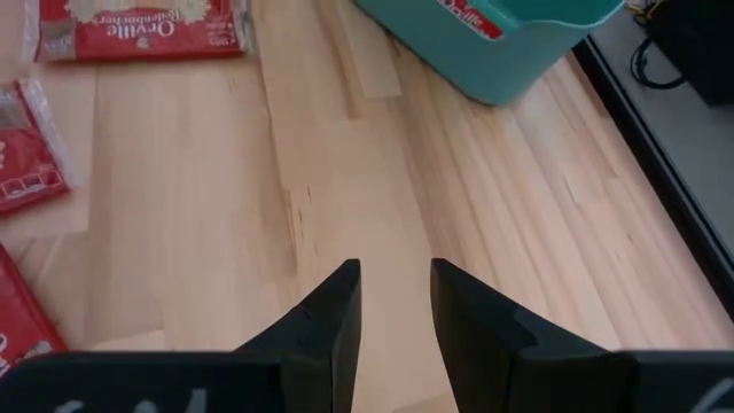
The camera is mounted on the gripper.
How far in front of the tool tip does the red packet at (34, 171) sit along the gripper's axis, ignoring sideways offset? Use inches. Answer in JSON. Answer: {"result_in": 6.0}
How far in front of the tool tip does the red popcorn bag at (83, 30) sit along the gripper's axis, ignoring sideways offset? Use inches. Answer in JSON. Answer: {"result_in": 9.7}
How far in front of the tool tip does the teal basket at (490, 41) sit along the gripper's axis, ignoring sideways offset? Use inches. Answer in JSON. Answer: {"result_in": 10.4}
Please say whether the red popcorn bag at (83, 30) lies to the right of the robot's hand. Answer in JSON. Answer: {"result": false}
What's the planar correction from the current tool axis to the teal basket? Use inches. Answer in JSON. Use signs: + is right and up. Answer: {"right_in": 4.0, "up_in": 3.1}
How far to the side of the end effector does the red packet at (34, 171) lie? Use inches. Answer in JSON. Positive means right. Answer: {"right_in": -9.5}
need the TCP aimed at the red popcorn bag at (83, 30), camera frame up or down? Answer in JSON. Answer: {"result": "up"}
